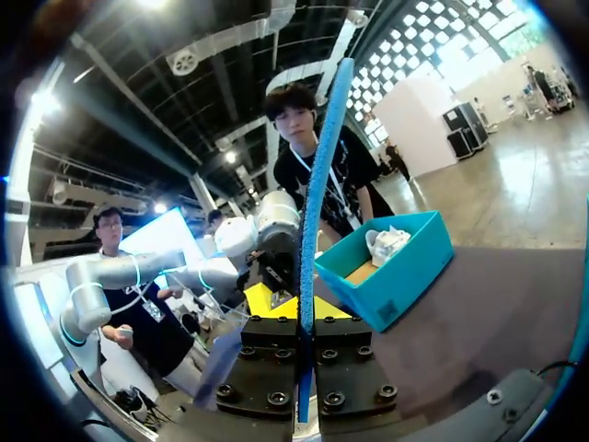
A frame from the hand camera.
Question: I want to know how far the surface at 446,127 is from the camera.
(A) 2.07 m
(B) 6.89 m
(C) 12.57 m
(D) 3.77 m
Answer: (D)

Question: Compute the norm of the vector from the surface at 166,117 to the surface at 165,115.
(A) 0.04 m
(B) 0.05 m
(C) 0.08 m
(D) 0.02 m
Answer: (C)

Question: distance from camera to the insole at 317,203?
(A) 0.26 m
(B) 0.08 m
(C) 0.05 m
(D) 0.14 m
Answer: (B)

Question: how far between the surface at 225,329 and the insole at 317,203
(A) 17.93 m
(B) 8.40 m
(C) 3.94 m
Answer: (C)

Question: How much distance separates the camera from the surface at 235,167?
(A) 6.93 m
(B) 24.11 m
(C) 3.71 m
(D) 12.92 m
Answer: (A)

